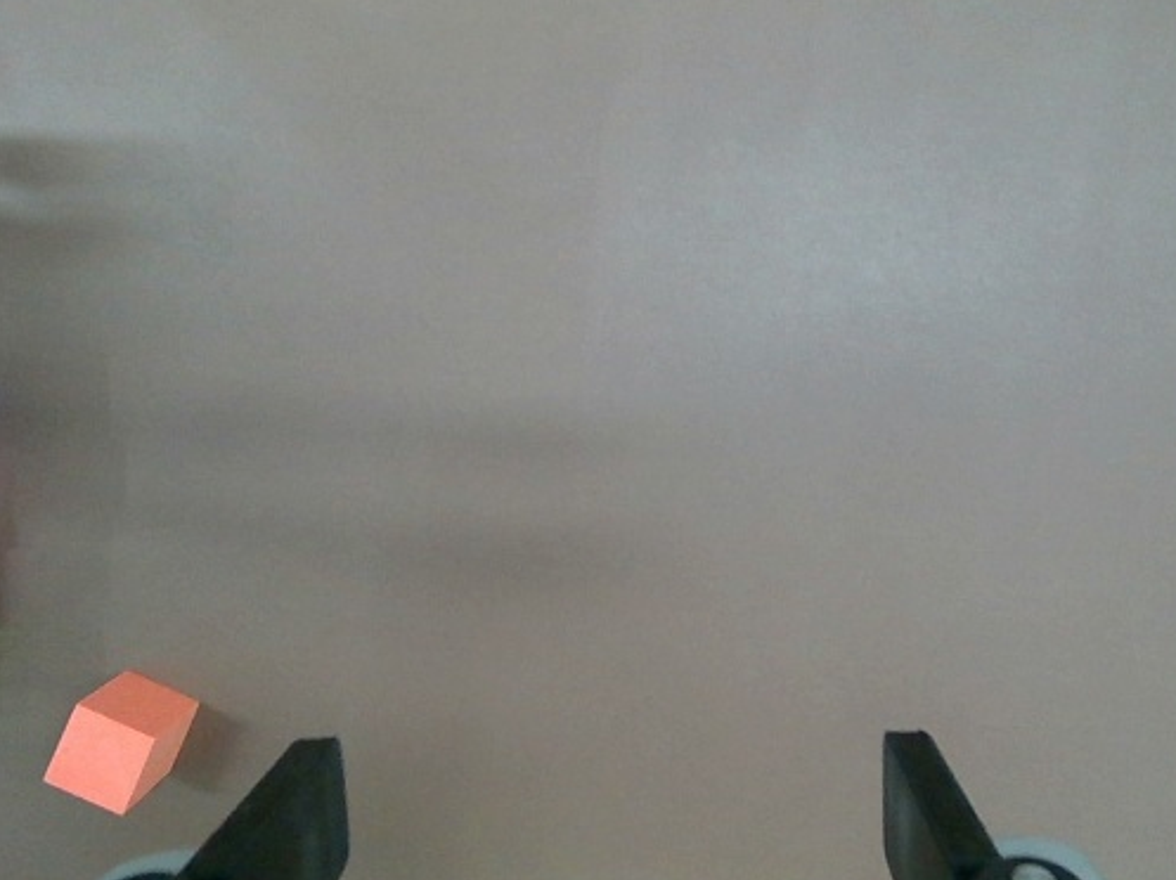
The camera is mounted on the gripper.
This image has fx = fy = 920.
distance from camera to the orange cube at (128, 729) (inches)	24.8
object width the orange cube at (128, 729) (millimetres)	76
